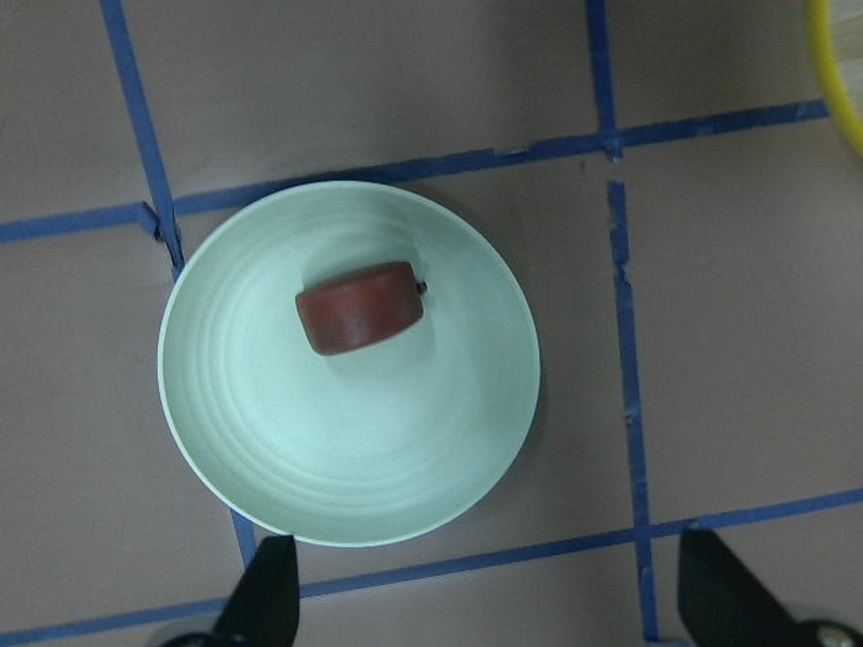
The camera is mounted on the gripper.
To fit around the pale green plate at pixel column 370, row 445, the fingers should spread 20 cm.
